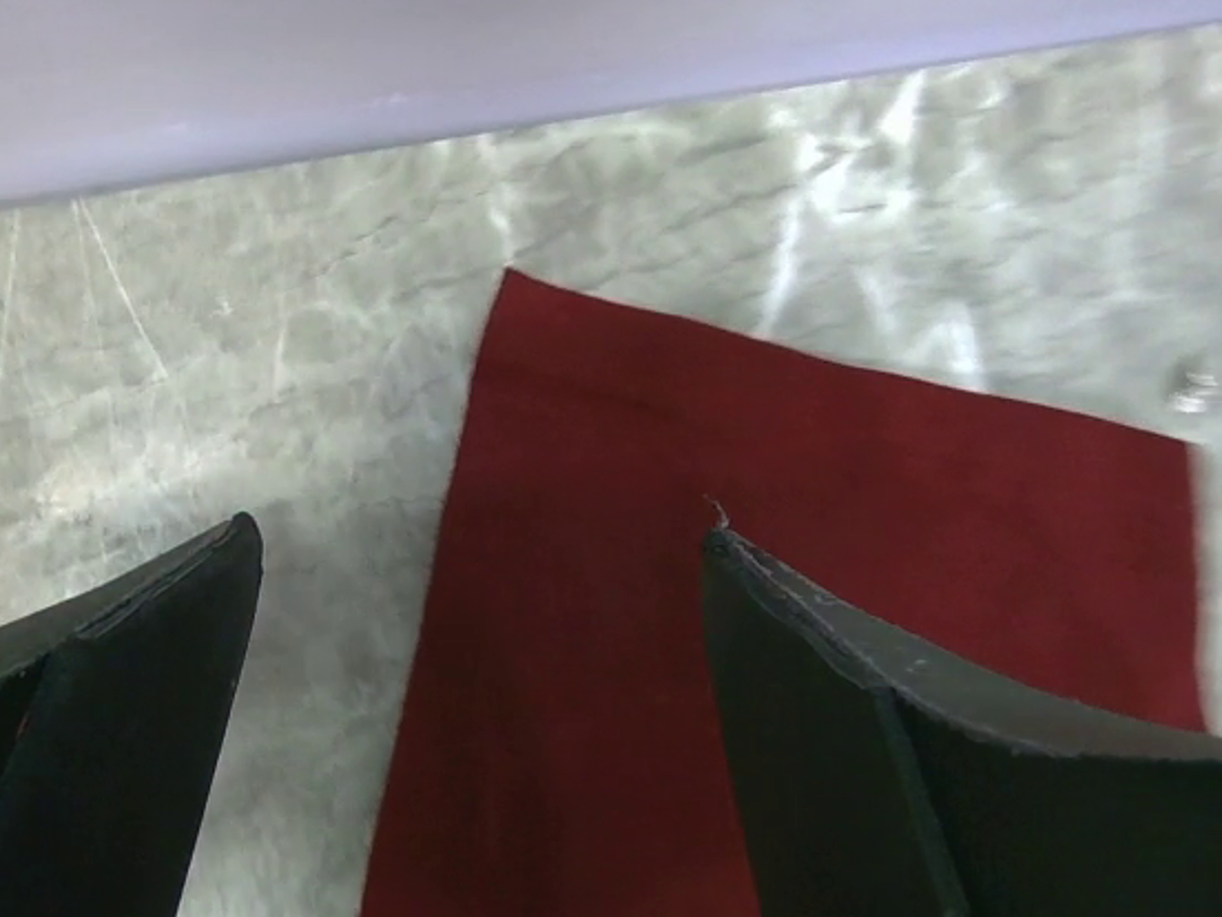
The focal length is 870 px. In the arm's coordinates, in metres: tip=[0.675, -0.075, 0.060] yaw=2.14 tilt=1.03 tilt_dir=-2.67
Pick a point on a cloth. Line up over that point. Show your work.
Cloth: pixel (561, 831)
Where the gripper would land: (457, 550)
Offset right in the image: about 0.024 m
Offset up in the image: about -0.058 m
Image right, in the arm's axes = (cos(yaw), sin(yaw)) = (cos(2.14), sin(2.14)) = (-0.539, 0.842)
Image up, in the arm's axes = (-sin(yaw), cos(yaw)) = (-0.842, -0.539)
Move = offset right * image right + offset up * image up = 0.024 * (-0.539, 0.842) + (-0.058) * (-0.842, -0.539) = (0.036, 0.051) m
Goal = tip + move = (0.675, -0.075) + (0.036, 0.051) = (0.711, -0.024) m
Distance to move = sqrt(0.036^2 + 0.051^2) = 0.062 m
Lined up before moving (within 0.02 m)? 0.062 >= 0.02, so no
